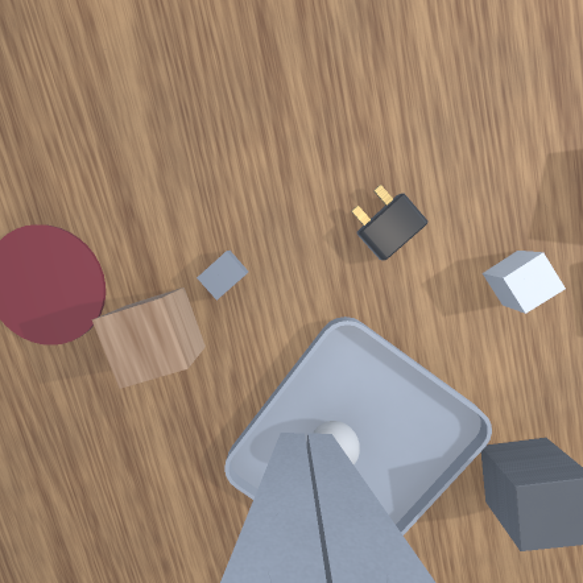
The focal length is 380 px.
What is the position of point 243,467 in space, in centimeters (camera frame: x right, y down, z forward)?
(-4.3, 15.7, 33.5)

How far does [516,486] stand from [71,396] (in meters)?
0.362

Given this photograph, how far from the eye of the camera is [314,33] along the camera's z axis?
286 mm

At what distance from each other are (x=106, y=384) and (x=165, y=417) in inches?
2.33

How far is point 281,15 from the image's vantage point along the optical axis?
0.284 m

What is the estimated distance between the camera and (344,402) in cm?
32.5

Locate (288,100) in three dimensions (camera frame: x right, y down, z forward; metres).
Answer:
(-0.003, -0.143, 0.293)

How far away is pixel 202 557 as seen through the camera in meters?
0.353

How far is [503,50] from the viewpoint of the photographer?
286 millimetres

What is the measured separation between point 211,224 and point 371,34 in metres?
0.181

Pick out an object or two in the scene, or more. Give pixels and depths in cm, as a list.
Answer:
- tray (381, 409): 32.5 cm
- block (222, 275): 29.7 cm
- coaster (45, 284): 31.2 cm
- charger (389, 224): 28.7 cm
- cube (540, 495): 27.9 cm

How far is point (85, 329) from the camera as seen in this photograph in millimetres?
317

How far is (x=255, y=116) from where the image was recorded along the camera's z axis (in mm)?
294

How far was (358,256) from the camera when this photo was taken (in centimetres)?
30.9

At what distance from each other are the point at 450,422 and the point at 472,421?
0.72 inches
